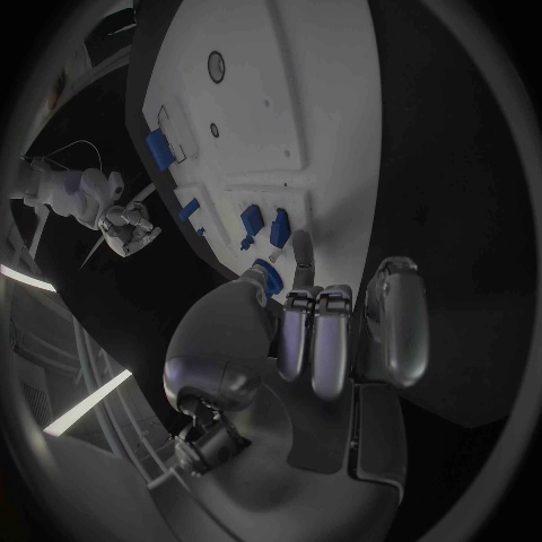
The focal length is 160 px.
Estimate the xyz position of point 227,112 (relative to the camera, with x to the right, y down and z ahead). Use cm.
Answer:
(-3.8, -10.5, 9.6)

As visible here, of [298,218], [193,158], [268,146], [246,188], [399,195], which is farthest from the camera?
[193,158]

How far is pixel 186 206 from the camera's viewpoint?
227 mm

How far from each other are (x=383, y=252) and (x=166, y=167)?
0.325 m

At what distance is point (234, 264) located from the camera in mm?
363

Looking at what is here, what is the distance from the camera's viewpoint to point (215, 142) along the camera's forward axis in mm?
127

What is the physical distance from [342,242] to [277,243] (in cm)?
5.6

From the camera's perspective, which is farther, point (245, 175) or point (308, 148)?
point (245, 175)

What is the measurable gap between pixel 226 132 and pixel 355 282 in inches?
6.46

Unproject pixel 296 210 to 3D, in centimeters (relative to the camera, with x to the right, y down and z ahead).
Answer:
(1.9, -4.1, 12.2)

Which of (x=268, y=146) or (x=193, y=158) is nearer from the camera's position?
(x=268, y=146)

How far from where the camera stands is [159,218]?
1225mm

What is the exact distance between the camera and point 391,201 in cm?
7.7

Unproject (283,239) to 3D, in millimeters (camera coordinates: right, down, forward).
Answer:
(9, -24, 138)

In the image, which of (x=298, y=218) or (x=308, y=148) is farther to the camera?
(x=298, y=218)

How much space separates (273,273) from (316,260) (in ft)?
0.286

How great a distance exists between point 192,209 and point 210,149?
0.106 metres

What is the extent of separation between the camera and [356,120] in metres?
0.061

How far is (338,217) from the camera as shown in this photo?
4.30 inches

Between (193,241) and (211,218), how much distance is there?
371 mm

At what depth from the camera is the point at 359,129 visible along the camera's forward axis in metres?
0.063

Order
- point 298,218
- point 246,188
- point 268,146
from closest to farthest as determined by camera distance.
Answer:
1. point 268,146
2. point 298,218
3. point 246,188

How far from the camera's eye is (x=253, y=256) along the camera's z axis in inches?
10.25
